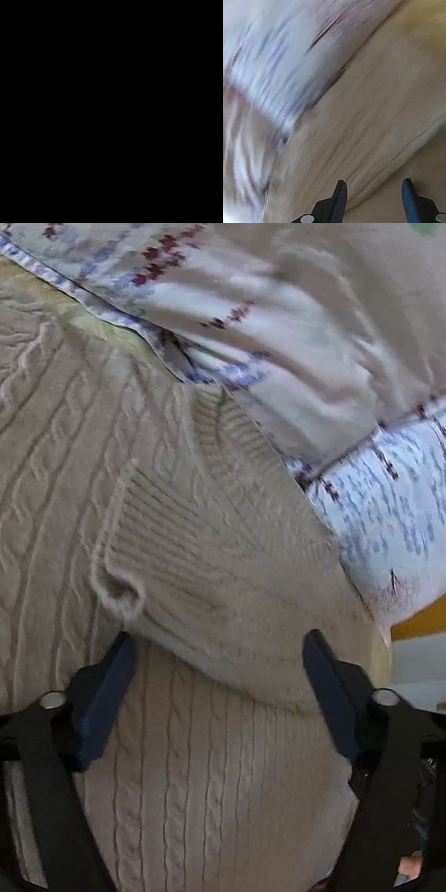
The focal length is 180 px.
Prompt: What's the camera depth reading for point (414, 49)? Tell me briefly.
Response: About 16.5 cm from the camera.

Prompt: What's the camera depth reading for the beige knit near (374, 130)? Tell me briefly.
Response: About 16.4 cm from the camera.

Prompt: What's the camera depth reading for point (340, 32)? Tell me briefly.
Response: About 22.1 cm from the camera.

Prompt: What's the camera depth reading for point (391, 163)? Tell me briefly.
Response: About 13.6 cm from the camera.

Prompt: What's the camera depth reading for point (360, 158)? Tell me briefly.
Response: About 16.9 cm from the camera.

Prompt: What's the camera depth reading for point (369, 75)? Tell me briefly.
Response: About 20.0 cm from the camera.

